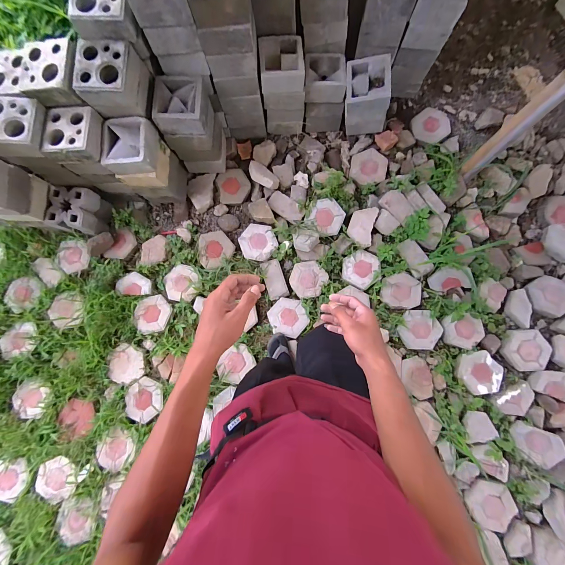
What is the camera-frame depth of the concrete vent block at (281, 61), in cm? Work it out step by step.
Edge pixels: (281, 35), (281, 93)
Real size across the line of sight ≈ 26.9 cm
Apparent size = 93 - 35 = 58 px
Focal length ≈ 270 px
Depth = focal length × real size / apparent size = 270 × 26.9 / 58 = 125.2 cm
